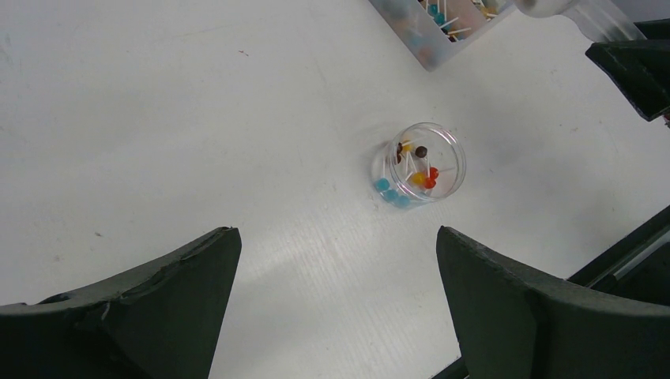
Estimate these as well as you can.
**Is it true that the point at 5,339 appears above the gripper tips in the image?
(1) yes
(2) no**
2

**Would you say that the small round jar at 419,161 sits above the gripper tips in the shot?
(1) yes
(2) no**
1

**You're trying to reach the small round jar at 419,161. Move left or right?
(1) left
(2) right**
2

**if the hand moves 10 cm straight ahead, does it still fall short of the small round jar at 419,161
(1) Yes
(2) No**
1

